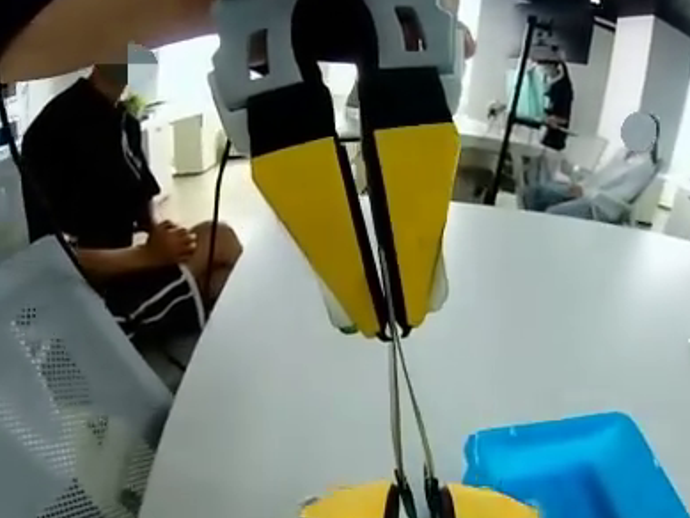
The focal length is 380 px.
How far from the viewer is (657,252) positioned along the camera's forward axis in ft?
1.97

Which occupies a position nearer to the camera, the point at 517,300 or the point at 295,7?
the point at 295,7

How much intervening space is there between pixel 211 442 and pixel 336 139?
0.23 metres

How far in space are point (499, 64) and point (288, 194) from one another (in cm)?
415.0

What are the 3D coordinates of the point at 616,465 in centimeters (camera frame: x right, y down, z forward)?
(17.4, 13.3, 17.0)

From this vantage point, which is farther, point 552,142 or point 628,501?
point 552,142

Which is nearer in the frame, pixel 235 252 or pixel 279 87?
pixel 279 87

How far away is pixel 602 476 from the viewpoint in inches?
7.03

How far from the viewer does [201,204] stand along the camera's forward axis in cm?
293.4

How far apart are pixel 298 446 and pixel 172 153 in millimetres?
3945

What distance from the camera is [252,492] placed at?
0.648 feet

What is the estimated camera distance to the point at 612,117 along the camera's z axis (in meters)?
3.18

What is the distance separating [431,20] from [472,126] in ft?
8.71

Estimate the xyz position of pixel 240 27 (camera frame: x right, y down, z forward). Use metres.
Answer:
(-0.038, -0.077, 0.104)

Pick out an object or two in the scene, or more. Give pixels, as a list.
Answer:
- tweezers [405,415]

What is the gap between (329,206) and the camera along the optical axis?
0.08m

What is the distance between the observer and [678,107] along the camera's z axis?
8.882ft

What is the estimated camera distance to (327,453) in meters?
0.23
